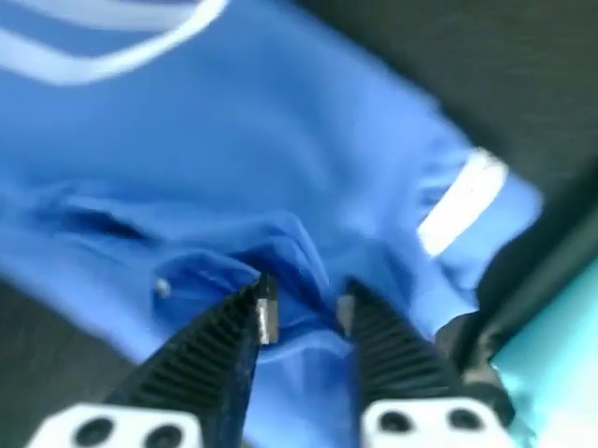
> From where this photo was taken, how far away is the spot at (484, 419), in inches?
around 3.0 in
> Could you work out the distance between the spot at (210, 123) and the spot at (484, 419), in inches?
around 4.2 in
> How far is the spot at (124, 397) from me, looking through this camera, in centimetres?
around 8.0 cm
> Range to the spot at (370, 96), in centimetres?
around 13.3 cm
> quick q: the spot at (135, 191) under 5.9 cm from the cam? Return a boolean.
false
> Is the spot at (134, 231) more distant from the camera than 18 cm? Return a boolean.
false
